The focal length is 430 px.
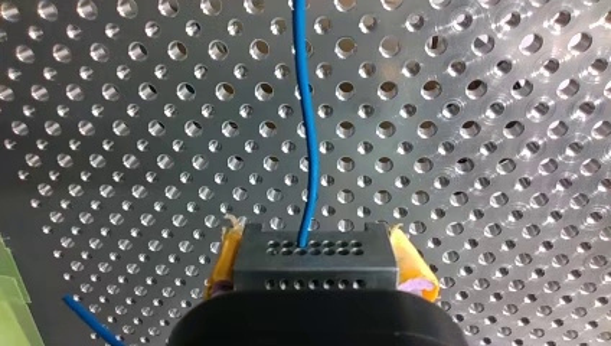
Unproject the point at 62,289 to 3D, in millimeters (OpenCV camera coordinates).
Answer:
(-173, 73, 307)

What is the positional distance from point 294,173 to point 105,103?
10.5 cm

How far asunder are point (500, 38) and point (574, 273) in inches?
5.86

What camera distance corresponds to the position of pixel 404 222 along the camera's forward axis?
0.246 m

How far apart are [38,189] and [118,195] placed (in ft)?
0.167

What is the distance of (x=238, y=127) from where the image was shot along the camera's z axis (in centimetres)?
23.1

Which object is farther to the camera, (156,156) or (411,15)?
(156,156)

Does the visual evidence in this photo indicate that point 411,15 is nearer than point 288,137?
Yes

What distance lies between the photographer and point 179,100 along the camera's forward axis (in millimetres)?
222

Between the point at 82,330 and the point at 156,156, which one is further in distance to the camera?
the point at 82,330

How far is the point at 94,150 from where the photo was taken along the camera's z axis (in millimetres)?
244

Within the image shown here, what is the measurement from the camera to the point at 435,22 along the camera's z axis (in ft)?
0.622

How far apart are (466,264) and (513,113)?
0.095m

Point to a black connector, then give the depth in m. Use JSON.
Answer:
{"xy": [316, 260], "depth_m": 0.110}

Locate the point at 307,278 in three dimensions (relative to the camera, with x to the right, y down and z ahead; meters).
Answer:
(0.000, 0.023, 0.108)

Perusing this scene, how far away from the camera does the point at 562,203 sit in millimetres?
229

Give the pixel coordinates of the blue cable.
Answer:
[309, 144]

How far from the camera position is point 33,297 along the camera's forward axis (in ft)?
1.037

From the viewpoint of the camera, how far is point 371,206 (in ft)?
0.796
